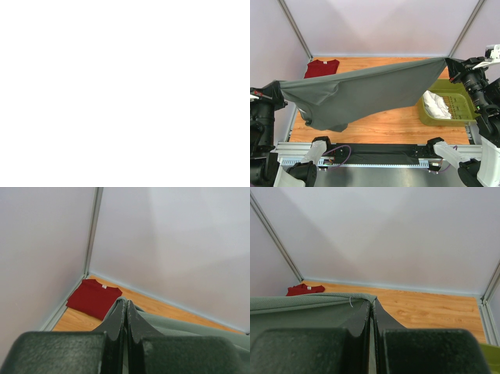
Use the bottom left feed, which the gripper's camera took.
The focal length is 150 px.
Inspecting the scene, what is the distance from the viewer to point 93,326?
2.416ft

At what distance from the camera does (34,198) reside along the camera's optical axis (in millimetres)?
365

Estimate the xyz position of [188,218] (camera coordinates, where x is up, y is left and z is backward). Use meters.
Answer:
(0.290, -0.294, -0.699)

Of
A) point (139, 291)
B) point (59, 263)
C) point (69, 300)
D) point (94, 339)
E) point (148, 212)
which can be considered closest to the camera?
point (94, 339)

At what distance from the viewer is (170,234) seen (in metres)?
0.760

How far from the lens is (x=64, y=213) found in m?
0.514

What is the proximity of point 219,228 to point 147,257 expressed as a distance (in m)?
0.371

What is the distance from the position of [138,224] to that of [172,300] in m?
0.538

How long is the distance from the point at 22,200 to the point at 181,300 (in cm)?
93.3

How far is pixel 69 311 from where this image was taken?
0.758 m

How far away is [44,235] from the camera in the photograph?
0.452 meters

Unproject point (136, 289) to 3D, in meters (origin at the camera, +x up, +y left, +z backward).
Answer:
(-0.057, -0.075, -1.009)

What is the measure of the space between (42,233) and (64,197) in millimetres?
141

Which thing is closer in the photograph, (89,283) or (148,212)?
(148,212)

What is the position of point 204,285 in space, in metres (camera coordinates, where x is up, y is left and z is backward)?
(-0.032, -0.468, -0.890)

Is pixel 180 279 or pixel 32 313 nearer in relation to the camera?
pixel 32 313

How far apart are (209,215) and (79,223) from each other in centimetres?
57.9

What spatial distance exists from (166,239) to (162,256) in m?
0.100

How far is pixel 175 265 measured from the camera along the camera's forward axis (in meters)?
0.854

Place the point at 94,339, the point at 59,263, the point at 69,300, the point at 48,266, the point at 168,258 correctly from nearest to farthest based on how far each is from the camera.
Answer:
the point at 94,339 < the point at 48,266 < the point at 59,263 < the point at 69,300 < the point at 168,258

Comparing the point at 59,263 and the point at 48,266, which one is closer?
the point at 48,266

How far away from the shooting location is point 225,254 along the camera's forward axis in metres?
0.752

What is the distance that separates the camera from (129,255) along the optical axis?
88.5cm
